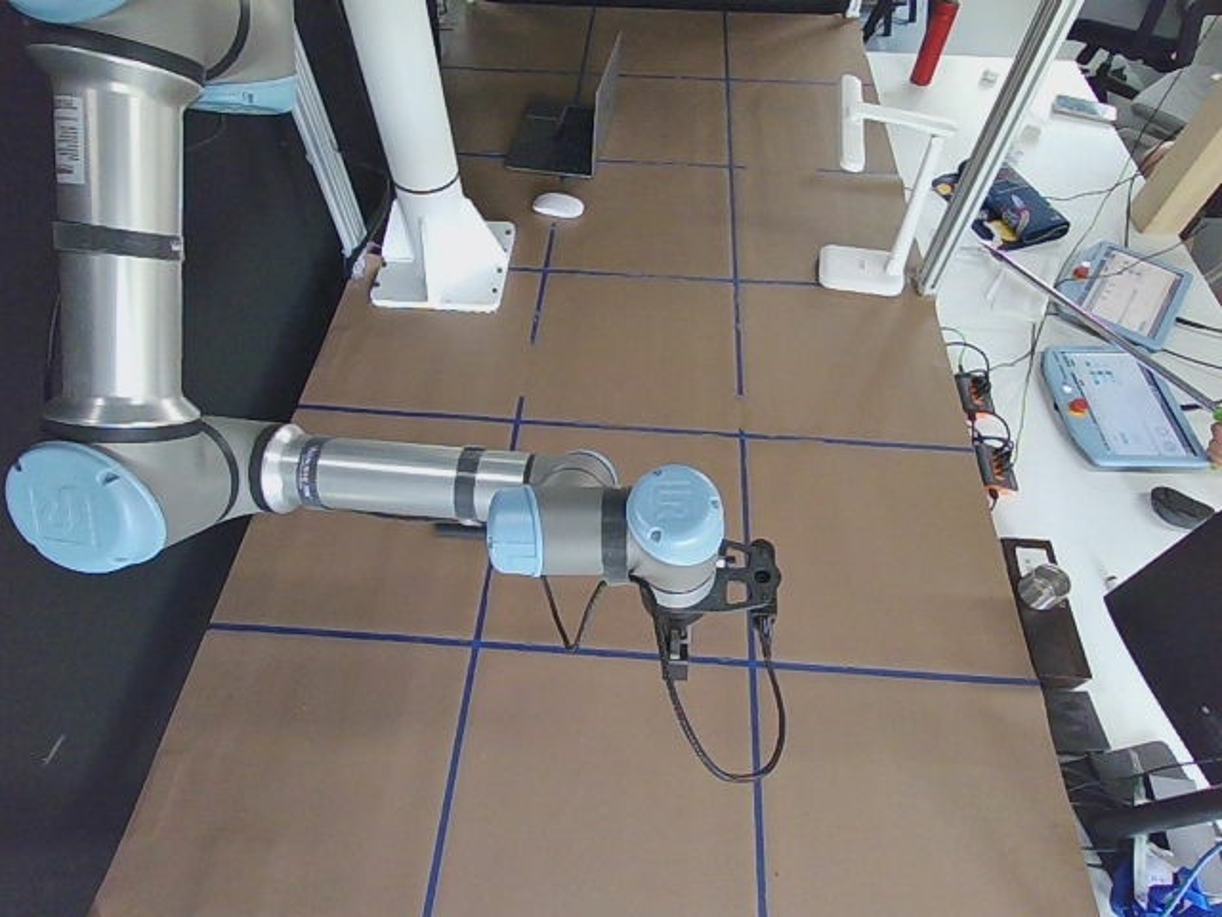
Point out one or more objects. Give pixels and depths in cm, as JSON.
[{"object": "white computer mouse", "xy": [556, 205], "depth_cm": 157.5}, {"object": "grey laptop", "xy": [558, 140], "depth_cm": 173.8}, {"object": "white pedestal column", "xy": [440, 251], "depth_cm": 138.1}, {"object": "aluminium frame post", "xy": [1047, 29], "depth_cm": 101.7}, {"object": "red bottle", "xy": [936, 29], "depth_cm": 200.3}, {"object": "black desk mouse", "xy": [1182, 511], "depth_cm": 124.5}]
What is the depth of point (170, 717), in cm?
96.9
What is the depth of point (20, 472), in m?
0.562
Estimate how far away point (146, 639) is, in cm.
105.3
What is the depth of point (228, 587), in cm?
107.4
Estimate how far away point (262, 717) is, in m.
0.965
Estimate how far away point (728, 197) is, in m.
1.631
